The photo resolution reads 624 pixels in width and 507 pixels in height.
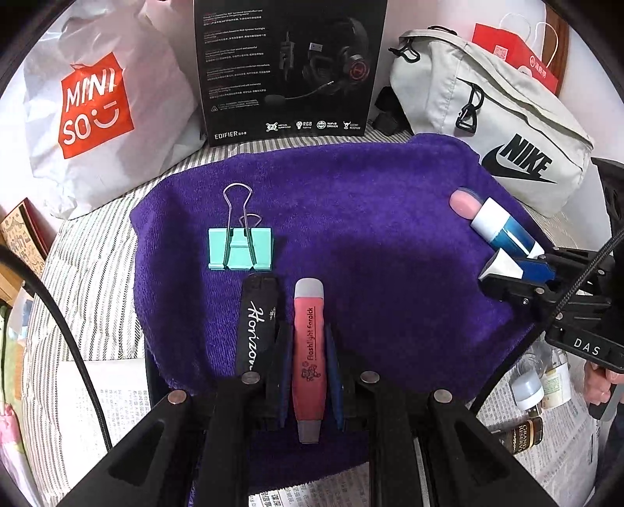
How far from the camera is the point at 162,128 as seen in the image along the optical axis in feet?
0.588

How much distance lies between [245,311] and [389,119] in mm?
346

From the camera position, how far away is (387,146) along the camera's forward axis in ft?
0.660

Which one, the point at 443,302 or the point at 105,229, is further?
the point at 105,229

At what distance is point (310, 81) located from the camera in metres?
0.211

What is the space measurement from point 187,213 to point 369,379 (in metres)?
0.160

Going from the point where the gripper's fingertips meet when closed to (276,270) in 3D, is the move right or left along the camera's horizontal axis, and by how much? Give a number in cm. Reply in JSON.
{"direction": "left", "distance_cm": 2.0}

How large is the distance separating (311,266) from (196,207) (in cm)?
9.8

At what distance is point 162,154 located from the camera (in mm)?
201

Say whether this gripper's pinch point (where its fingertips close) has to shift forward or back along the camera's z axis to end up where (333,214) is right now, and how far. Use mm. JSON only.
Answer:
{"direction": "forward", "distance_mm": 51}

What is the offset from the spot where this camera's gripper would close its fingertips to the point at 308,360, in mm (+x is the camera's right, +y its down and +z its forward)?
(0, 7, -24)

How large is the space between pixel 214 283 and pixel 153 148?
0.570 ft

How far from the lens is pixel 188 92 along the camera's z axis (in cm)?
18.2

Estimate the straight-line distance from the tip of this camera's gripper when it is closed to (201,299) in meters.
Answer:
0.067

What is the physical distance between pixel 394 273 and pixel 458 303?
0.053 meters

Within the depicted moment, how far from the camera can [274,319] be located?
0.121 m

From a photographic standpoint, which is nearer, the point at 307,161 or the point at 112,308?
the point at 112,308

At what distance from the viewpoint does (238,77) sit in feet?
0.616

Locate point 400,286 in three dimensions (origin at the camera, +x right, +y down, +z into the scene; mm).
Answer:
(60, 10, 148)

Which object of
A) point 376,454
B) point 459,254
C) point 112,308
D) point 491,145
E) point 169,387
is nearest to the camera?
point 376,454

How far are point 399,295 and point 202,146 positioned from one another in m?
0.288

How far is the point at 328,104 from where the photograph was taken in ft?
0.789

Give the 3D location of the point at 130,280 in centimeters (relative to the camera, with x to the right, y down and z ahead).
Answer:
(-13.7, 0.7, 14.7)

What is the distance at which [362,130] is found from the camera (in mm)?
282

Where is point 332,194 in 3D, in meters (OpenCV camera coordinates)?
(0.020, -0.065, 0.195)

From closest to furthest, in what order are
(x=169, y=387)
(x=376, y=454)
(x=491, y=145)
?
(x=376, y=454) < (x=169, y=387) < (x=491, y=145)

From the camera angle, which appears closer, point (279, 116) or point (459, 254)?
point (459, 254)
